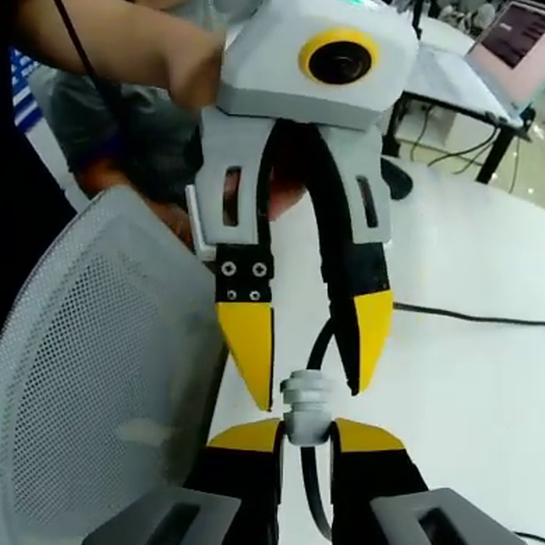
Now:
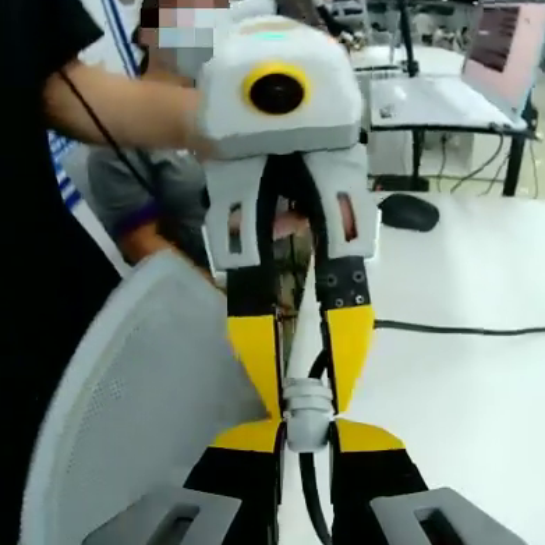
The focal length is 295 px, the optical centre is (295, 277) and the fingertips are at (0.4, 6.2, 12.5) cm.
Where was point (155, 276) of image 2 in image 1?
[111, 213]
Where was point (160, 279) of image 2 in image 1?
[116, 216]
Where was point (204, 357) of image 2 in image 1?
[155, 305]
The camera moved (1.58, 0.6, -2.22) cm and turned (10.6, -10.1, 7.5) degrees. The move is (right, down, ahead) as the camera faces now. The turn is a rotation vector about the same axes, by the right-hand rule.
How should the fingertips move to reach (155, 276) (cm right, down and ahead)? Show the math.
Same point in image 1: (111, 213)
Lens distortion: too large to triangulate
Depth by eye: about 24.7 cm
Right of the camera: about -12.8 cm
Down from the camera: about -0.1 cm
Offset = (right, down, depth) - fingertips = (-12.8, -0.1, 24.7) - (0.4, 6.2, 12.5) = (-13.2, -6.3, 12.2) cm
Between the fingers? no
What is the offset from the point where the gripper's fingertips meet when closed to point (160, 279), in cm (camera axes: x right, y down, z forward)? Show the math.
Same point in image 1: (116, 216)
Lens distortion: too large to triangulate
Depth by eye: about 25.2 cm
Right of the camera: about -12.4 cm
Down from the camera: about 0.1 cm
Offset = (right, down, depth) - fingertips = (-12.4, 0.1, 25.2) - (0.4, 6.2, 12.5) = (-12.8, -6.1, 12.7) cm
Between the fingers? no
